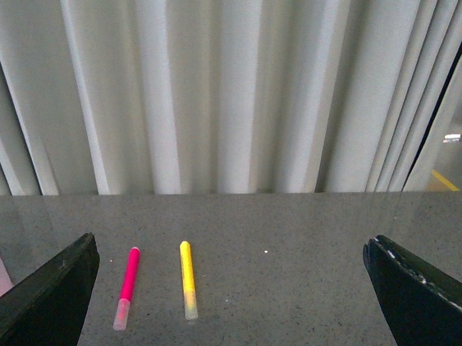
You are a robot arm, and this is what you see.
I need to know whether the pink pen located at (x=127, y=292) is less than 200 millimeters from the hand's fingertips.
No.
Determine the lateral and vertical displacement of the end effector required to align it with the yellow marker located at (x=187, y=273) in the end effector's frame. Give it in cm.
2.6 centimeters to the left and 28.7 centimeters down.
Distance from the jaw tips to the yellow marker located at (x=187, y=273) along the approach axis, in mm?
~251 millimeters.
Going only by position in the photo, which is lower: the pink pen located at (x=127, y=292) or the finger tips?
The pink pen located at (x=127, y=292).
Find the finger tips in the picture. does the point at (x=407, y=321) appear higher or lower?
Lower.
